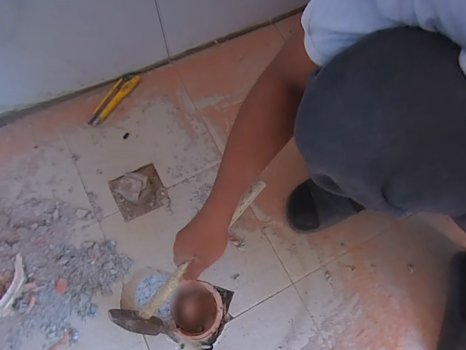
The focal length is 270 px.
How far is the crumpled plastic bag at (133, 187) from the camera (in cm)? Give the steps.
Edge pixels: (116, 188), (151, 188)
True size parallel to the image plane ≈ 7.2 cm
Size in the image = 151 - 116 = 35 px
Distance from the camera = focal length × true size / size in the image = 270 × 7.2 / 35 = 55.5 cm
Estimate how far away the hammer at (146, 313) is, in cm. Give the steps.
Edge pixels: (111, 320), (265, 186)
True size parallel to the image plane ≈ 34.6 cm
Size in the image = √((265 - 111)² + (320 - 186)²) = 204 px
Distance from the camera = focal length × true size / size in the image = 270 × 34.6 / 204 = 45.8 cm
